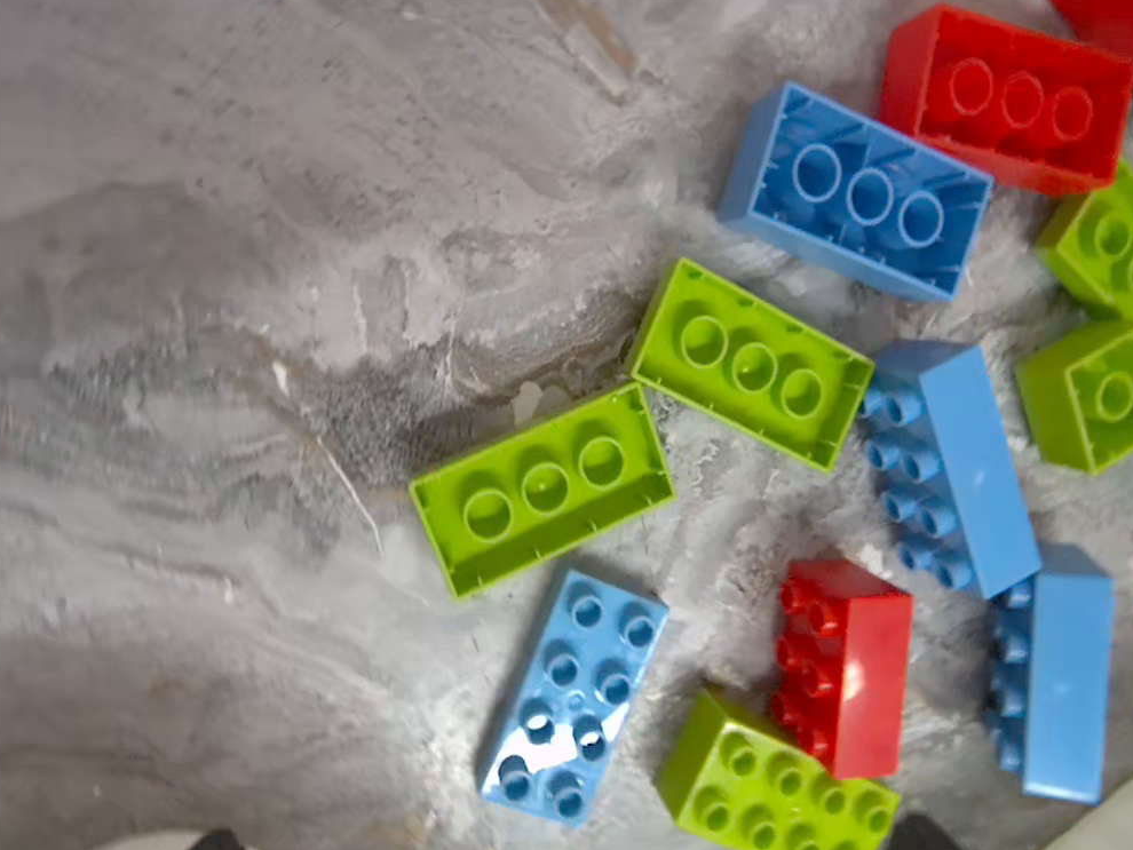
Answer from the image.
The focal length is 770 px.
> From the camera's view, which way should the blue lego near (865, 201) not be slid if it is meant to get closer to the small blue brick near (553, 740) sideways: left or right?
Right
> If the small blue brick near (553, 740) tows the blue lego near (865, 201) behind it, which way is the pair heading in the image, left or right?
Left
